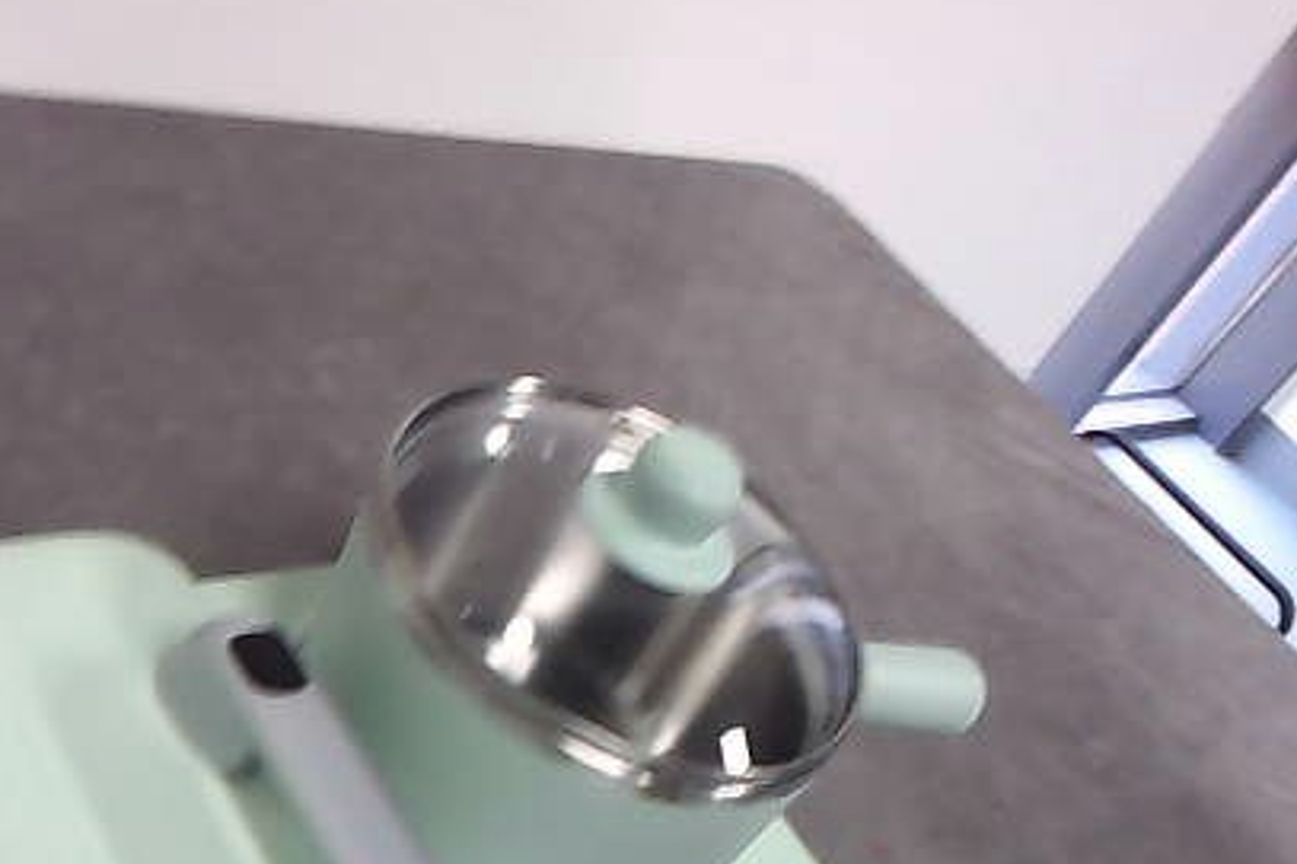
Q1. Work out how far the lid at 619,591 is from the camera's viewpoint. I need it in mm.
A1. I'd estimate 401 millimeters.

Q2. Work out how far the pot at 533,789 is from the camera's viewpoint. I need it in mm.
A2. I'd estimate 372 millimeters.

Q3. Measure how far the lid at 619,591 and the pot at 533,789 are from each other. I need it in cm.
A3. Looks like 6.4 centimeters.

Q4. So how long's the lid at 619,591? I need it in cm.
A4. I'd put the lid at 619,591 at 15.2 centimeters.

